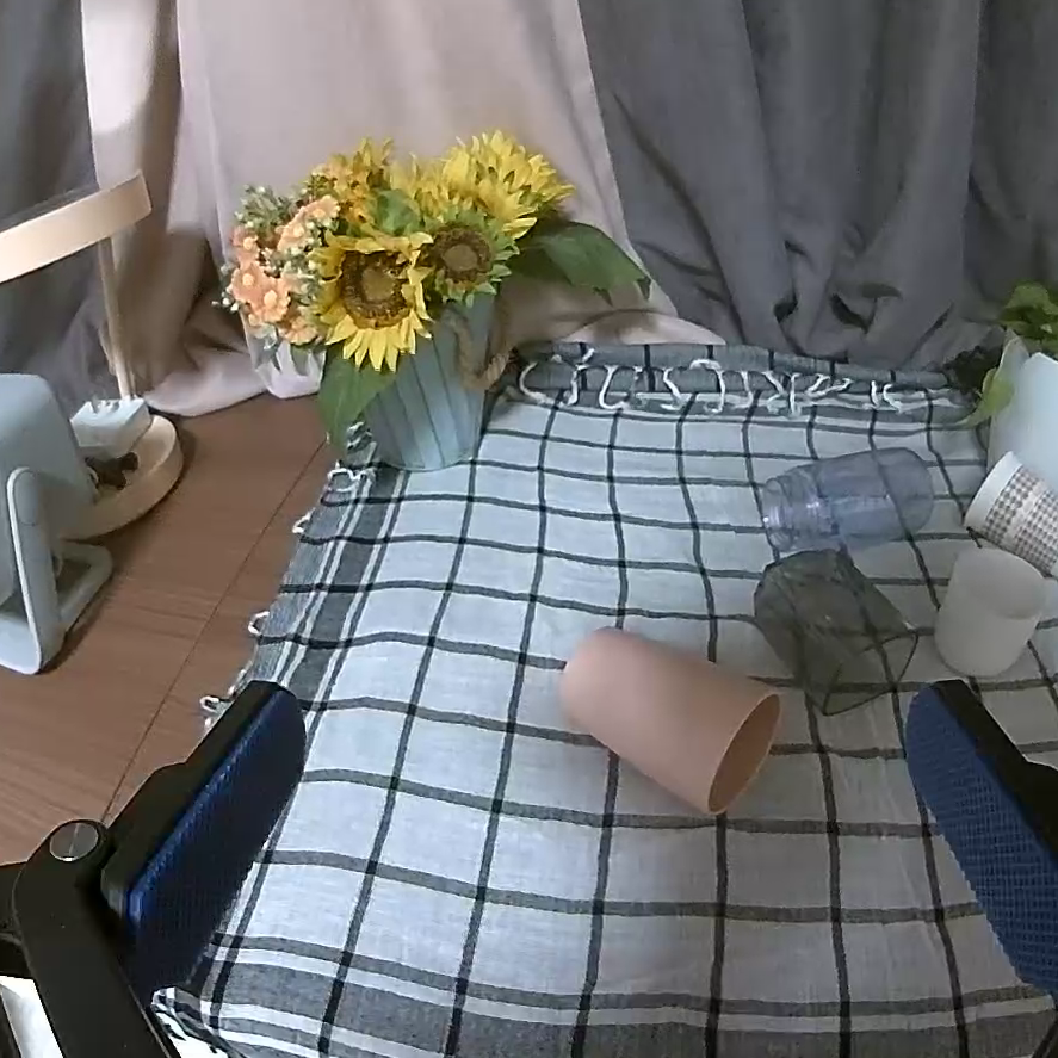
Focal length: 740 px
Estimate the camera's range to the pink cup. Answer in cm. Tell me briefly.
=> Somewhere near 34.1 cm.
would the pink cup be more than 3.9 cm across
=> Yep
what depth is the checked cloth at
Answer in cm. Tell me briefly.
=> Estimated at 30.8 cm.
